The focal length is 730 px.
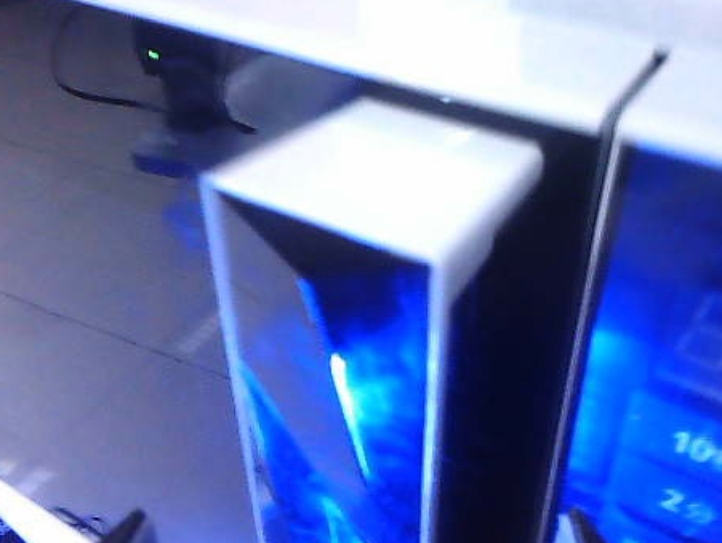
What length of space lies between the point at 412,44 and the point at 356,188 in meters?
0.040

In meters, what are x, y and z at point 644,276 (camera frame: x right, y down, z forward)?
(0.043, 0.001, 0.108)

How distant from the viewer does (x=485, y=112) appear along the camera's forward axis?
4.36 inches

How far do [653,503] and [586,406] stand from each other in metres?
0.023

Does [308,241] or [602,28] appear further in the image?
[602,28]

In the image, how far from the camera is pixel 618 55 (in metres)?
0.120

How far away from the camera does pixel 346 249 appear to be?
94 millimetres

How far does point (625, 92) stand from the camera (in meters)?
0.108

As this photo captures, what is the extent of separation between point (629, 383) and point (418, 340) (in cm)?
4.6

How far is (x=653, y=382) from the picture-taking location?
0.386 feet

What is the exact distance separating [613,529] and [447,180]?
8.5 cm

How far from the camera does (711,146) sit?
0.315ft

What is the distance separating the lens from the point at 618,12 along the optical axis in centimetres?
13.8

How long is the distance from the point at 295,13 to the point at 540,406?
87mm

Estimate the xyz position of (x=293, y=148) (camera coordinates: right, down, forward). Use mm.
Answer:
(-10, -18, 108)

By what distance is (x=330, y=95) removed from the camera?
12.6cm

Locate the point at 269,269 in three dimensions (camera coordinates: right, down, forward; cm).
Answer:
(-1.3, 0.0, 10.5)

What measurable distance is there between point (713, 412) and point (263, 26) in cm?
10.1

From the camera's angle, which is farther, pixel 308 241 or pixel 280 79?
pixel 280 79

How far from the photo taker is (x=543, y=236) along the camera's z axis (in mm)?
115

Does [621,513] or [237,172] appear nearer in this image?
[237,172]
